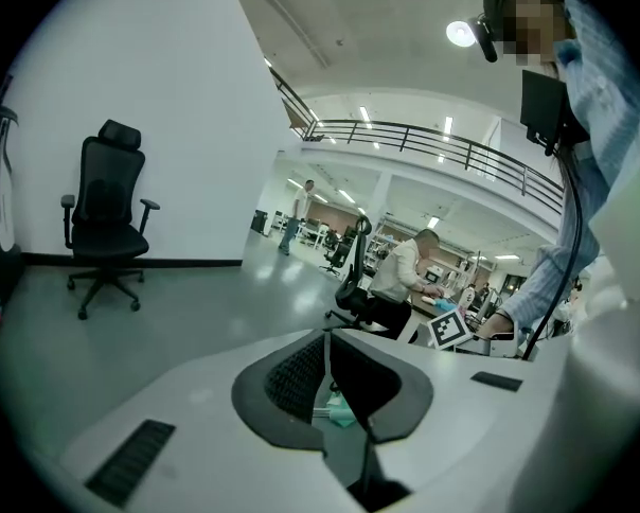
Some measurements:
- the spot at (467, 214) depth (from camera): 274.3 cm
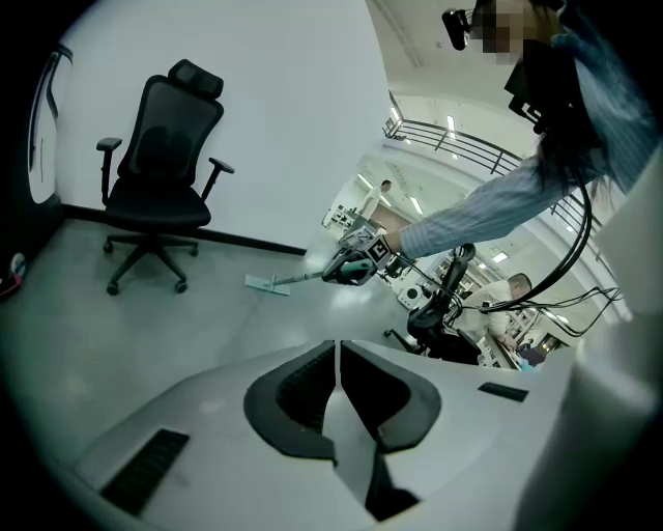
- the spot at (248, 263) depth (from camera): 124.2 cm
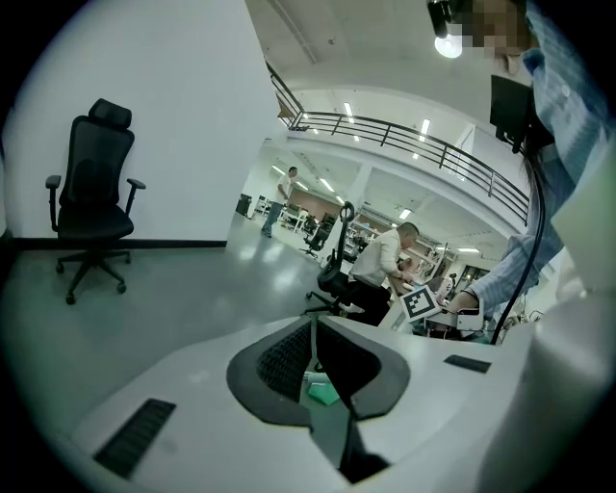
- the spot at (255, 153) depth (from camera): 158.1 cm
